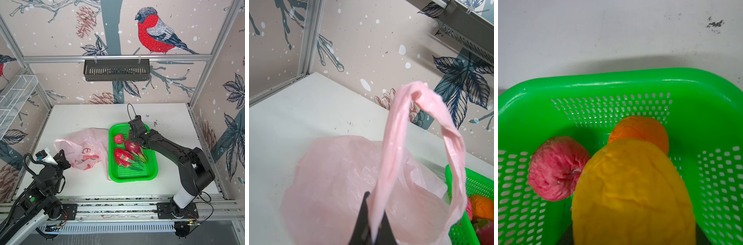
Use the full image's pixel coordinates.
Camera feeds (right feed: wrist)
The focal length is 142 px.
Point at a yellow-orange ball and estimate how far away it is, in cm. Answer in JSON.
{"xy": [631, 193], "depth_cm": 6.2}
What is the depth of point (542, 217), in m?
0.189
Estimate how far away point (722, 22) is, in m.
0.245
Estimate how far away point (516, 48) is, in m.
0.289
